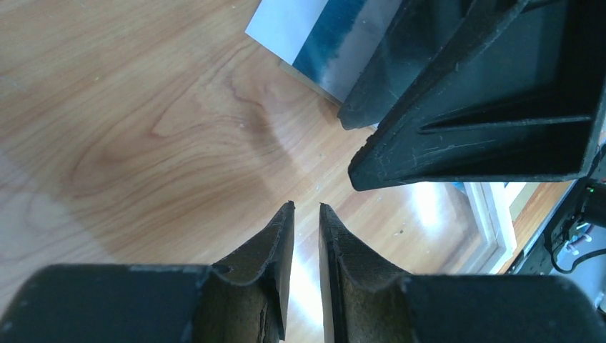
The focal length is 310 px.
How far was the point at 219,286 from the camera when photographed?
34 mm

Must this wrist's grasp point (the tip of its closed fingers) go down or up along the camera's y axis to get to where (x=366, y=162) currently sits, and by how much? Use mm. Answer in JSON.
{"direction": "up", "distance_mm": 22}

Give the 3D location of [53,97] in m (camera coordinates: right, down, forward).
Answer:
(-0.092, -0.028, 0.110)

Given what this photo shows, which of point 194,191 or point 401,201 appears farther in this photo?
point 401,201

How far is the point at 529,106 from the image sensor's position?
0.331 ft

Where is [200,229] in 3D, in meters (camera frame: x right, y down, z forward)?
(-0.054, 0.027, 0.153)

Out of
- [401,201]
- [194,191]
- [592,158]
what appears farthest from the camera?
[401,201]

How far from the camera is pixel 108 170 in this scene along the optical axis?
12.5 centimetres

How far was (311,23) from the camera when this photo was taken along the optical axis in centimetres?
15.3

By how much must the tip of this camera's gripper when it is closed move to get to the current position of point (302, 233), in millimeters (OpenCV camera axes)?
(-2, 19, 40)

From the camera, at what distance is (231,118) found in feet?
0.49

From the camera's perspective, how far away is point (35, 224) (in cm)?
11.7

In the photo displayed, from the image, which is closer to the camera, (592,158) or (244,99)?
(592,158)

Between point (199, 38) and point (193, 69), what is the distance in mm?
13

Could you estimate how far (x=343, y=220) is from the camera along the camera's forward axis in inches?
8.13

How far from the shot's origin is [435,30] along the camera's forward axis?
13.8 centimetres

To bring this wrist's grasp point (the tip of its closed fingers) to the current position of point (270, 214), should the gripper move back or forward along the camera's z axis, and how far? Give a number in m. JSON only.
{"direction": "forward", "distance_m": 0.024}

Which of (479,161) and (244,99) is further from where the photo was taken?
(244,99)

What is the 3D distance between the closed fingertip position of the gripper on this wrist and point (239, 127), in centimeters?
5.2

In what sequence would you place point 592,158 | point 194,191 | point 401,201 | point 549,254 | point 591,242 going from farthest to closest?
point 591,242 > point 549,254 > point 401,201 > point 194,191 > point 592,158

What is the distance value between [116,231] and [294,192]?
0.09 m

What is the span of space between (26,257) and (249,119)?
0.346 ft

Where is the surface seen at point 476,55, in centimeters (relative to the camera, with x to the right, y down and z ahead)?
(4.9, -3.5, 8.9)

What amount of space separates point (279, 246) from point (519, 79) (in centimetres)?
9.3

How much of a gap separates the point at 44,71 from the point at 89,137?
0.03 m

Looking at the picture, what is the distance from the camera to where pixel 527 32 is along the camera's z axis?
0.294ft

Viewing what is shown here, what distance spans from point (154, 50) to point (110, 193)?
0.06 m
